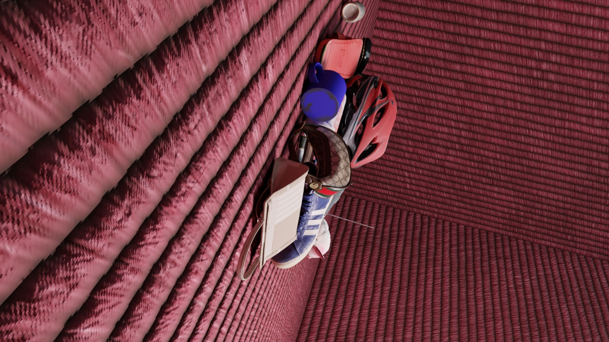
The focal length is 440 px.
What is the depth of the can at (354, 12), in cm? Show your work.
Opposite edges: (341, 12), (365, 12)
True size across the line of sight ≈ 6.6 cm
Size in the image = 365 − 341 = 24 px
Depth = focal length × true size ÷ size in the image = 440 × 6.6 ÷ 24 = 121.0 cm
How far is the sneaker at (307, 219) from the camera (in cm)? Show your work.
Opposite edges: (313, 182), (275, 266)
True size across the line of sight ≈ 19.8 cm
Size in the image = √((313 − 275)² + (266 − 182)²) = 92 px
Depth = focal length × true size ÷ size in the image = 440 × 19.8 ÷ 92 = 94.7 cm
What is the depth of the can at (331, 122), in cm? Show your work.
Opposite edges: (346, 95), (334, 131)
True size across the line of sight ≈ 8.9 cm
Size in the image = √((346 − 334)² + (131 − 95)²) = 38 px
Depth = focal length × true size ÷ size in the image = 440 × 8.9 ÷ 38 = 103.1 cm
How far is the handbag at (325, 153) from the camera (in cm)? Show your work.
Opposite edges: (320, 125), (320, 195)
True size across the line of sight ≈ 14.1 cm
Size in the image = 195 − 125 = 70 px
Depth = focal length × true size ÷ size in the image = 440 × 14.1 ÷ 70 = 88.6 cm
